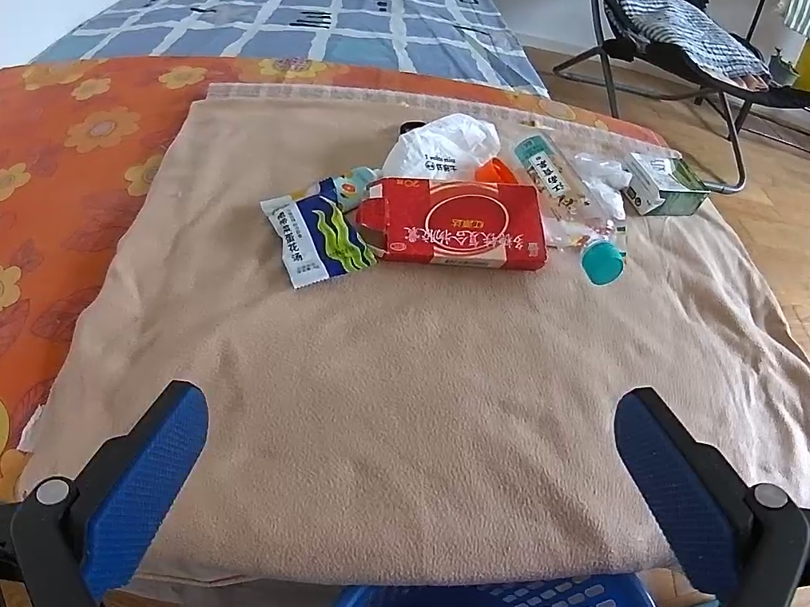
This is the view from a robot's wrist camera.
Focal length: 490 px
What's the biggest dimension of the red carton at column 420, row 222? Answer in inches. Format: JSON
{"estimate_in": 6.2}

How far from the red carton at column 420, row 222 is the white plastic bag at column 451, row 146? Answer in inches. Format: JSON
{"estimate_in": 4.9}

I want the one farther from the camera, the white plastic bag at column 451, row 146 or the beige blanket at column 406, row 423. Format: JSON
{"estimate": "white plastic bag"}

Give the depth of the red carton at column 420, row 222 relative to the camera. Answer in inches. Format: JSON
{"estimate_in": 15.6}

